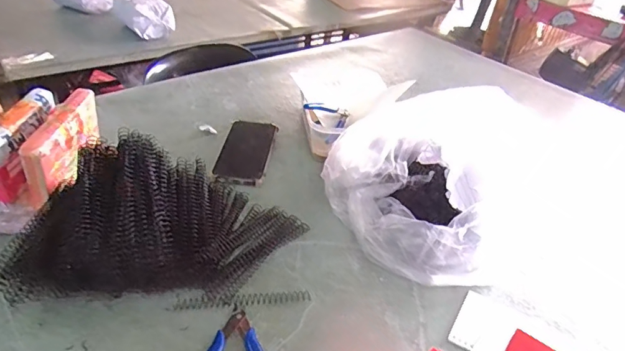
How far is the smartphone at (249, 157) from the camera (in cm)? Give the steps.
Edges: (254, 122), (234, 183)
Actual size across the line of sight ≈ 10.5 cm
Size in pixels = √((254 - 234)² + (183 - 122)²) = 64 px
Focal length ≈ 460 px
Depth = focal length · actual size / size in pixels = 460 · 10.5 / 64 = 75.5 cm
